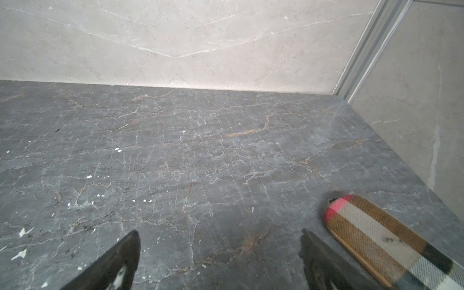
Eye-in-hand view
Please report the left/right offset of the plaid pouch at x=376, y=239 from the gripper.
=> That's 14.5 cm right.
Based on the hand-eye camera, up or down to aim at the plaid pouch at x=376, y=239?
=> I'd say down.
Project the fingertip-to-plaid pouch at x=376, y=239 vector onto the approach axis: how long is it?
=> It's 4.0 cm.
